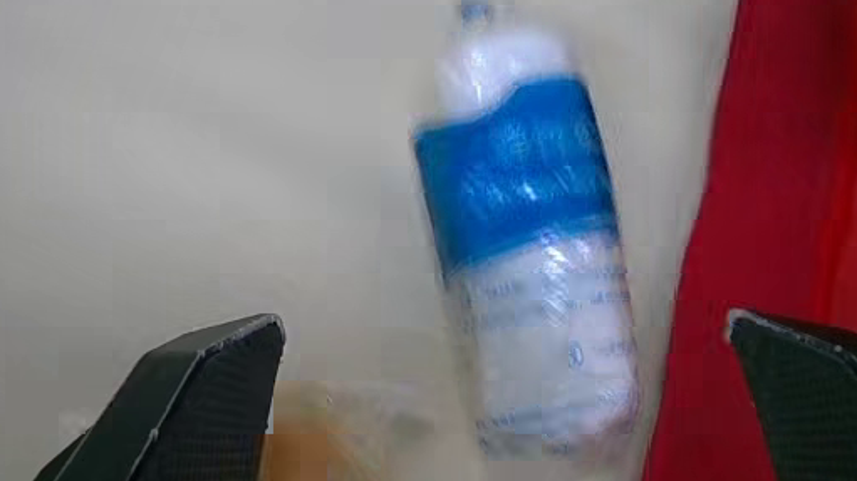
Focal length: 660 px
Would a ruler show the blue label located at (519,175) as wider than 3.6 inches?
No.
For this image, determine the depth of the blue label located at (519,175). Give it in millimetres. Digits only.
131
